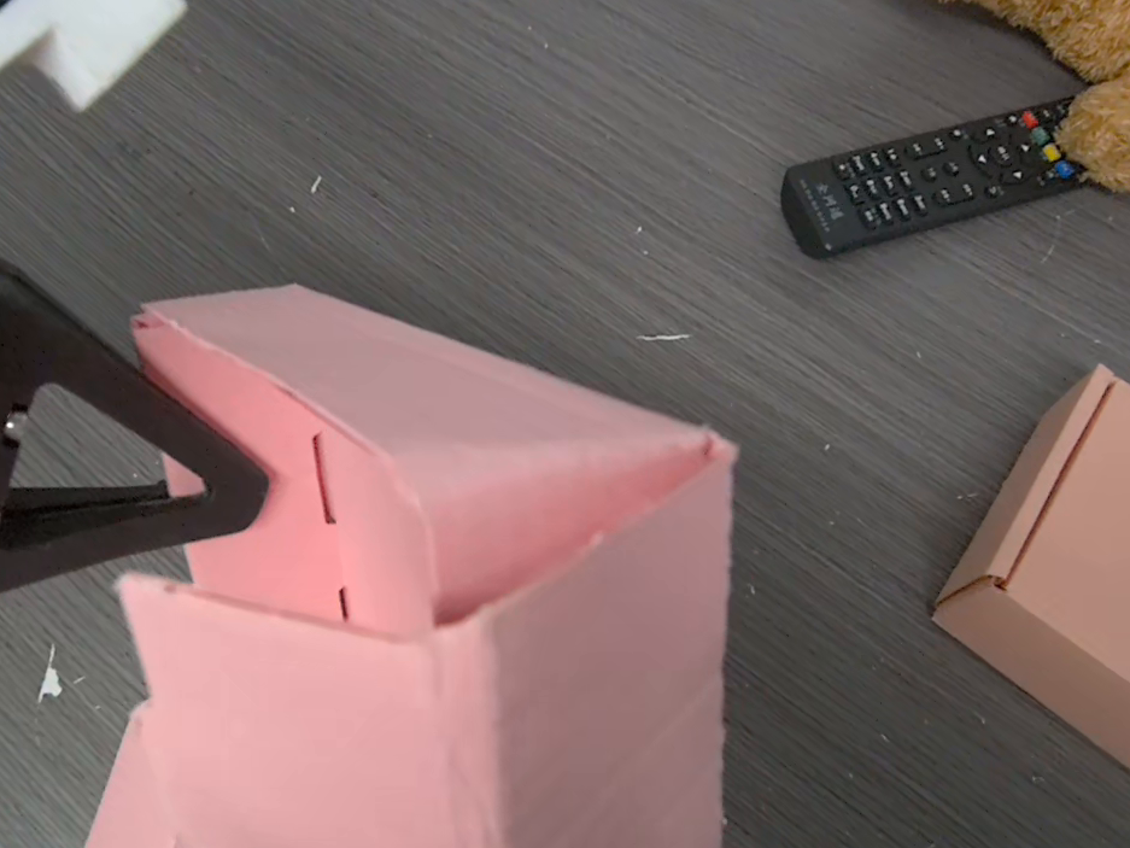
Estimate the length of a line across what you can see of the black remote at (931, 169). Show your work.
Physical size: about 4.3 cm
Endpoints: (923, 134), (945, 224)
Size in pixels = sqrt((945 - 923)^2 + (224 - 134)^2) = 93 px
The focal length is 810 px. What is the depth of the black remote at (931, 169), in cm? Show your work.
Depth = focal length * physical size / size in pixels = 810 * 4.3 / 93 = 37.5 cm
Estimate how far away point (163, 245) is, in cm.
39.7
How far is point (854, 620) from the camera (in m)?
0.32
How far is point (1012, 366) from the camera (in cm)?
35.9
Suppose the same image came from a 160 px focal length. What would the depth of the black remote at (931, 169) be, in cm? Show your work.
Depth = focal length * physical size / size in pixels = 160 * 4.3 / 93 = 7.4 cm
